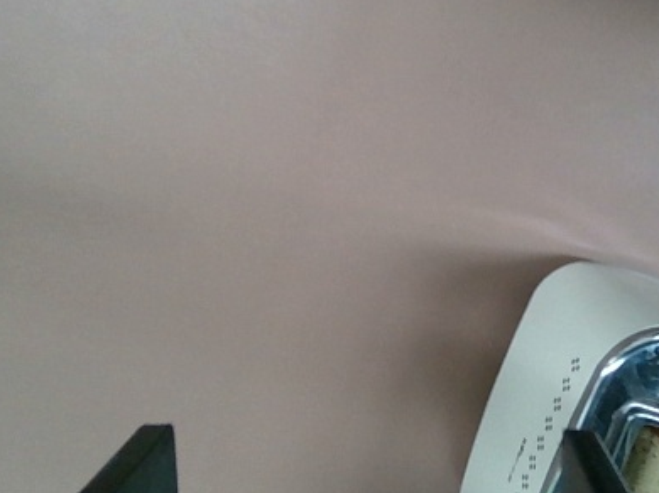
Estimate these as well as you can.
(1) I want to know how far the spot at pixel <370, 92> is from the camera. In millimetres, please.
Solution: Depth: 486 mm.
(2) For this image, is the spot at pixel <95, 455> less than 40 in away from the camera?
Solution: yes
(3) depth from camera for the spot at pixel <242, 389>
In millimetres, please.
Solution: The spot at pixel <242, 389> sits about 546 mm away.
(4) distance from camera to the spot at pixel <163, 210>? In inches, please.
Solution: Maybe 20.4 in.
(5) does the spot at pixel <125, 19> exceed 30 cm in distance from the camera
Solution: yes
